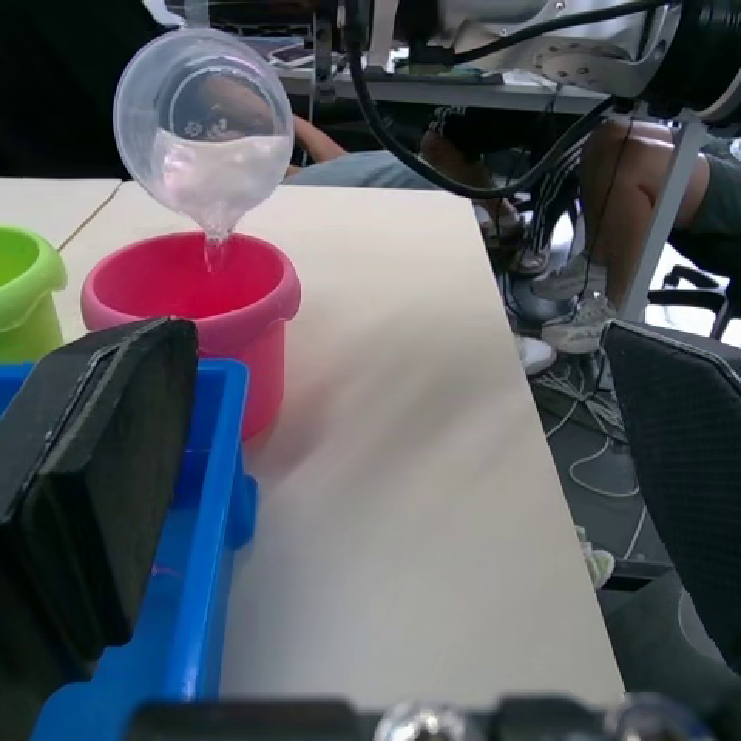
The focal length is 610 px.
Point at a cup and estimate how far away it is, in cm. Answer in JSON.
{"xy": [204, 131], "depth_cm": 33.9}
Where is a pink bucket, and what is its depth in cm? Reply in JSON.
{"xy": [192, 301], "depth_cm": 37.6}
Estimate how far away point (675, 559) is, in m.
0.08
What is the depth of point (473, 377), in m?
0.41
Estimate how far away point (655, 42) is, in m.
0.30
